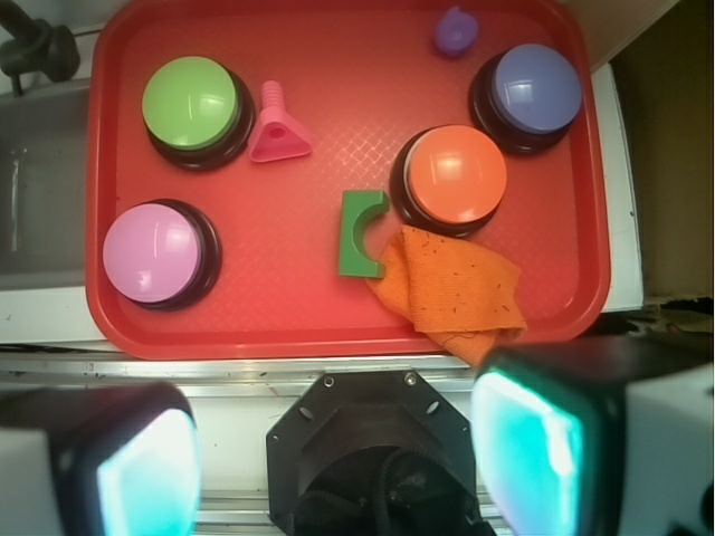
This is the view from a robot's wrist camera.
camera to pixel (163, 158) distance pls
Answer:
About 0.291 meters.
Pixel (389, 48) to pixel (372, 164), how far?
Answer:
About 0.101 meters.
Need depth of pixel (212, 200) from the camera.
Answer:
About 0.290 meters.
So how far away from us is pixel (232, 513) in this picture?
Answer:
About 0.269 meters.
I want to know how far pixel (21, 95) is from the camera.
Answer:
About 0.297 meters.
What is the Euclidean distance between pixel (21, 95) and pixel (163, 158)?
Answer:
About 0.158 meters.
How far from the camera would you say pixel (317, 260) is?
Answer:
About 0.287 meters.
